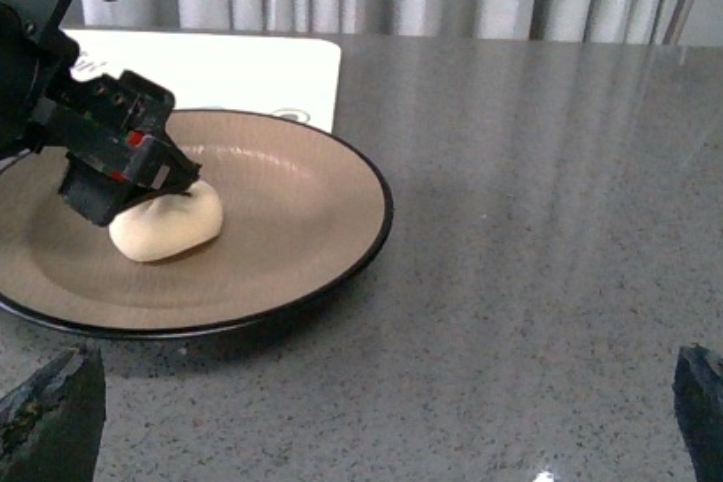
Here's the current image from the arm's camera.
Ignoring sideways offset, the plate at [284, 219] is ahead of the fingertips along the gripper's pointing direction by 26.2 cm.
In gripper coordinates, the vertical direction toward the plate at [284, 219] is down.
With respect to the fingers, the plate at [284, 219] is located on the left.
